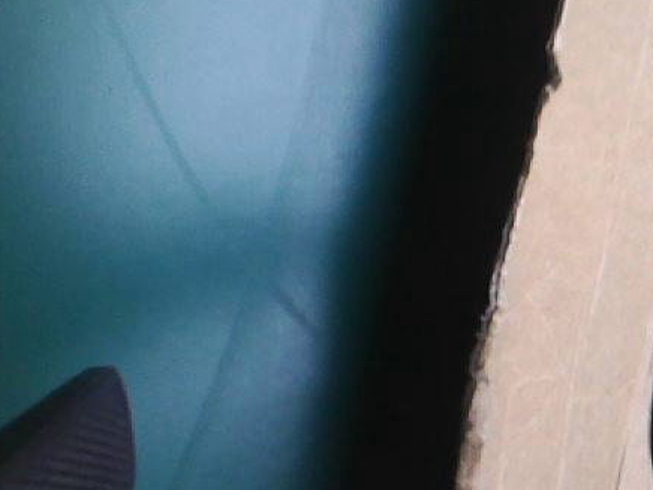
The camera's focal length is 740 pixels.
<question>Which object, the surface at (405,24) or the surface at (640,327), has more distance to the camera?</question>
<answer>For the surface at (405,24) versus the surface at (640,327), the deeper object is the surface at (640,327).</answer>
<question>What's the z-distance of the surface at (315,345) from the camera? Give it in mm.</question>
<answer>The surface at (315,345) sits 185 mm from the camera.</answer>
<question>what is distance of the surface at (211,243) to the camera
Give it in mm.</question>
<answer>The z-distance from the camera to the surface at (211,243) is 171 mm.</answer>
